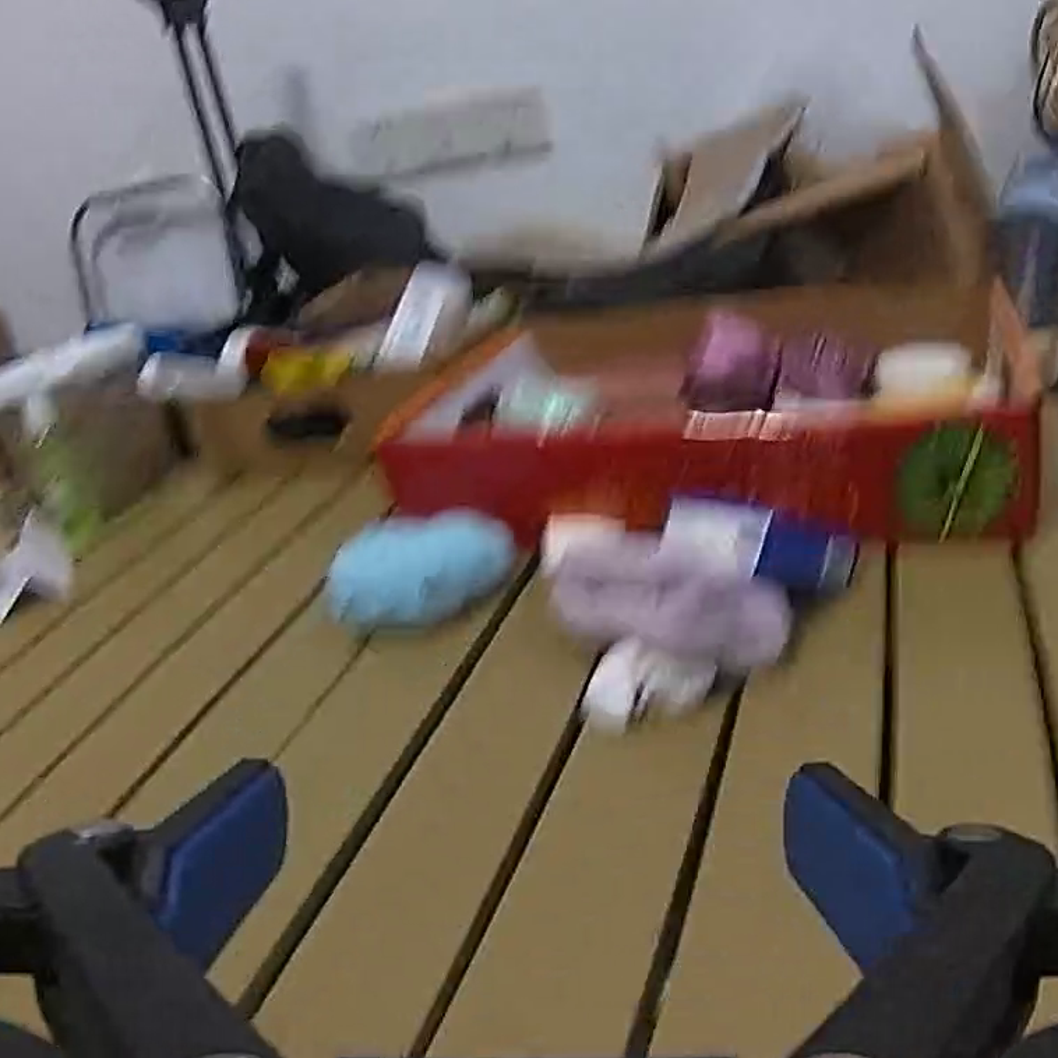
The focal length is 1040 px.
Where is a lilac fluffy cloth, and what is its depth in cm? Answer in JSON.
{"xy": [670, 603], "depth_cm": 38.9}
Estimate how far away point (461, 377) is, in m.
0.621
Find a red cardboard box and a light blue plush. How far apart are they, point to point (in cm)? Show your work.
Red cardboard box: at (719, 471), depth: about 47.1 cm
Light blue plush: at (419, 568), depth: about 46.8 cm
Offset in the image plane: about 14.4 cm
Depth offset = 47.1 - 46.8 = 0.3 cm
Distance = sqrt(offset in the image plane^2 + depth offset^2) = sqrt(14.4^2 + 0.3^2) = 14.4 cm
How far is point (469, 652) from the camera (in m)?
0.455
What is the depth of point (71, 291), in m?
1.476
